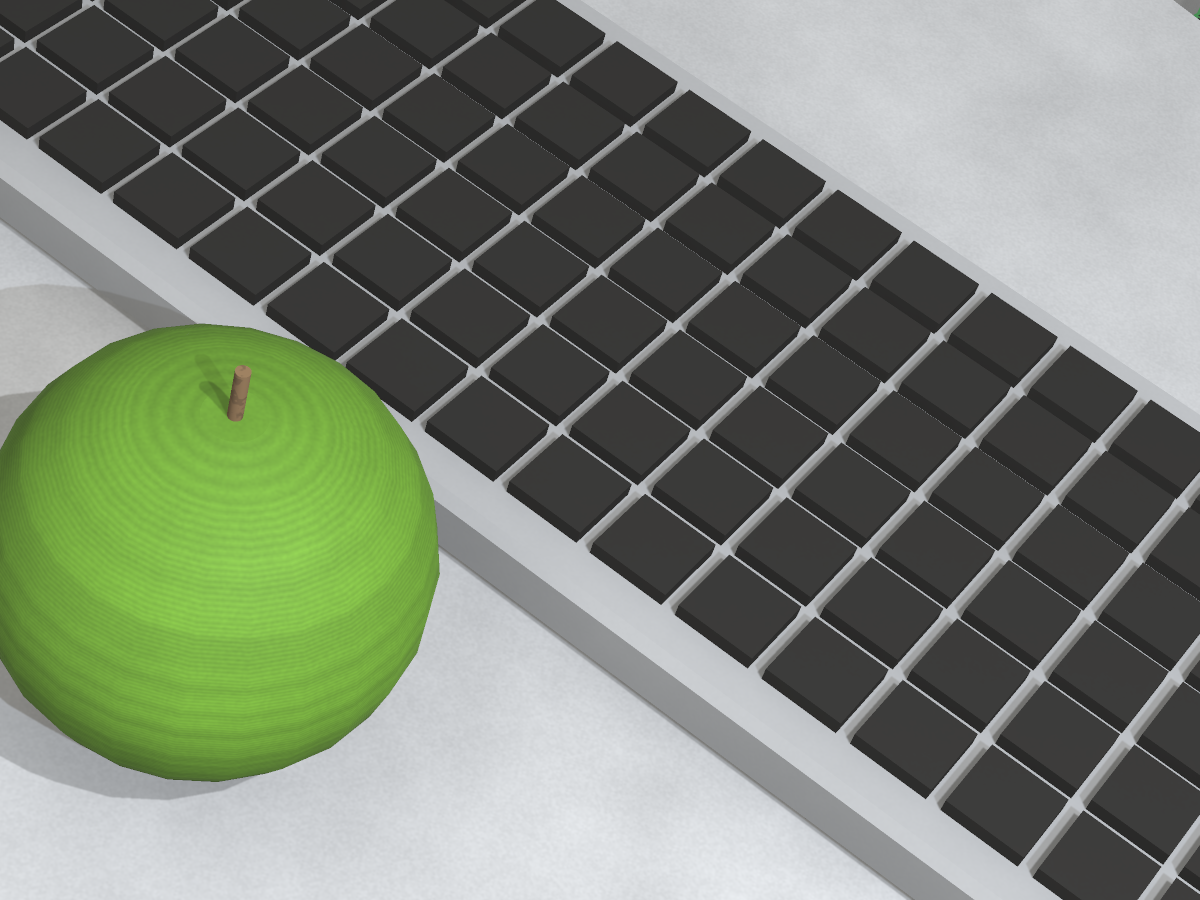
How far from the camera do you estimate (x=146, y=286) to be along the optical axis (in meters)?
0.507

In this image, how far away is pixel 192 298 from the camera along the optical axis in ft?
1.655

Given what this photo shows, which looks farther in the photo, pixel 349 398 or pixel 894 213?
pixel 894 213

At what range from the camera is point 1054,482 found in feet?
1.701

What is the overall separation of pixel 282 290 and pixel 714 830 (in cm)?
12.9

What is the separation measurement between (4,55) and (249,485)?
160mm

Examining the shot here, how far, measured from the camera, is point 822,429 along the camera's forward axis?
51.4 centimetres

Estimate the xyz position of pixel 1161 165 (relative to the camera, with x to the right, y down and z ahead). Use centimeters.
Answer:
(12.5, -6.3, 61.3)

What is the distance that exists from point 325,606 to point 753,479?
114mm

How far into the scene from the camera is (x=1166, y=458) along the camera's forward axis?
529 mm

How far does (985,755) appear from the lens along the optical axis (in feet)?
1.552

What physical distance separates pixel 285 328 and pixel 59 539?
10.3 centimetres

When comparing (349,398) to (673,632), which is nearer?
(349,398)

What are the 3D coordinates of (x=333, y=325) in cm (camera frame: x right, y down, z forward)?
(-4.9, -2.3, 50.4)

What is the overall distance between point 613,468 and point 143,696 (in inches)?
4.62

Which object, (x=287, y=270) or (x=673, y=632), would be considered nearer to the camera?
(x=673, y=632)

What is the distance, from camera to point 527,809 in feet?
1.528

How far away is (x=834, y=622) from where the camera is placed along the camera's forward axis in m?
0.487

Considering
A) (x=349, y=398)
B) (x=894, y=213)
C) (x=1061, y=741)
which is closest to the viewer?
(x=349, y=398)

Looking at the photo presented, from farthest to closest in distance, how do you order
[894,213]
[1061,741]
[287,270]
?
[894,213] > [287,270] > [1061,741]

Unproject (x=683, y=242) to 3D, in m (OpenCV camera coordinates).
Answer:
(0.016, -0.041, 0.542)

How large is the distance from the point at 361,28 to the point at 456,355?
86 mm

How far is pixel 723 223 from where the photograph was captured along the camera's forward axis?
0.544 metres
